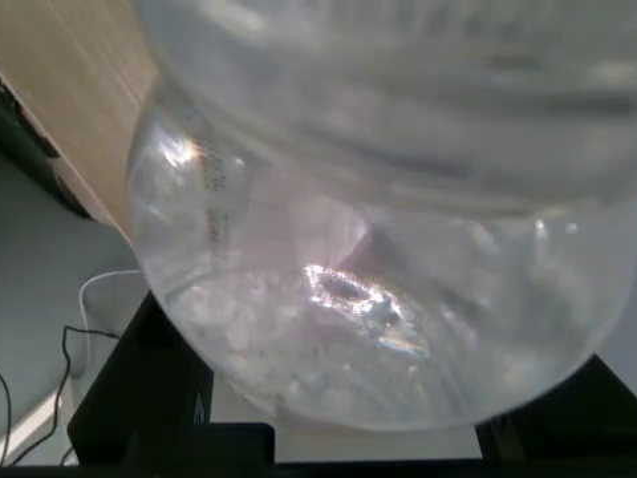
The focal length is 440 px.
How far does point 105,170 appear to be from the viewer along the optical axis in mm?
379

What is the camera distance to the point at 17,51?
0.336 metres

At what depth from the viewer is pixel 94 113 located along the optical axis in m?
0.370

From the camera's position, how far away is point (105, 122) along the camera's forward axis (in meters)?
0.376

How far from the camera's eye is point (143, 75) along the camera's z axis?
0.390 meters

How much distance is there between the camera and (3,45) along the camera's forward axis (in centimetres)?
33.0

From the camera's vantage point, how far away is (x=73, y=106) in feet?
1.184

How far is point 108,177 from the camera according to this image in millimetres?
380

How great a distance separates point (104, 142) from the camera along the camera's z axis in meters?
0.377
